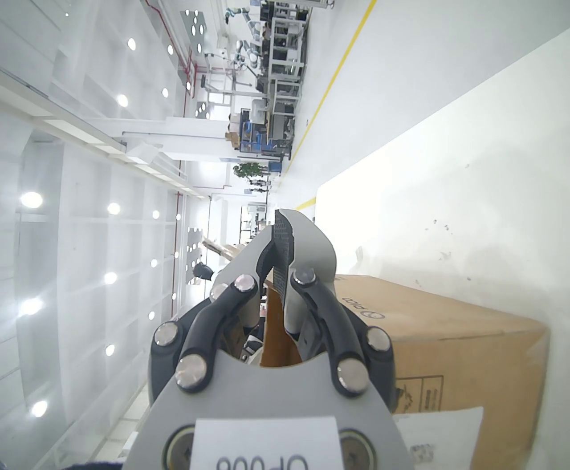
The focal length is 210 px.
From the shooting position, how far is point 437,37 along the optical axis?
0.970m

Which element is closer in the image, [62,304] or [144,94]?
[62,304]

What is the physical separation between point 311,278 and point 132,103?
625.8 centimetres

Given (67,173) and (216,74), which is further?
(216,74)

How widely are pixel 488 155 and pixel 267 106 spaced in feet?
18.533

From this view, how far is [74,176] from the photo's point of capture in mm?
3509

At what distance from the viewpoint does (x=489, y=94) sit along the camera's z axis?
0.189 metres

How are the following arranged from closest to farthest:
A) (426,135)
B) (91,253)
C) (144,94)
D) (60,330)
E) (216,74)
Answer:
(426,135), (60,330), (91,253), (144,94), (216,74)

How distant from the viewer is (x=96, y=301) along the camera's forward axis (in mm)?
3866

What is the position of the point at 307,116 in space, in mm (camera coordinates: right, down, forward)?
(541, -2017, 3859)

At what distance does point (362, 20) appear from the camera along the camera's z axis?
1744 mm

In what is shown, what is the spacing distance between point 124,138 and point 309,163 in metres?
4.158

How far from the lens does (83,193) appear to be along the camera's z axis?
3.701 metres

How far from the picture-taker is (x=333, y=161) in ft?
8.002

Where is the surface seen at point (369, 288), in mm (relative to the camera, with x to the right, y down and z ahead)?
(119, 80, 272)

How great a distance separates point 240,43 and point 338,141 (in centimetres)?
364.0

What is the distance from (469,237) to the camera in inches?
8.51

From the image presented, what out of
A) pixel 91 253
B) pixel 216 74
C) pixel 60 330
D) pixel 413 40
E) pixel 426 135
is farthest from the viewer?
pixel 216 74

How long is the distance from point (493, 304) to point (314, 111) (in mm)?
3672

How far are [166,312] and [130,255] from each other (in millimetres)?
2420

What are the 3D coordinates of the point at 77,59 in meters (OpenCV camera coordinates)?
(-3.056, -2.577, 2.965)

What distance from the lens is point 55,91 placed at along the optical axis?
111.55 inches

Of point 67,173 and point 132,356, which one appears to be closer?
point 67,173
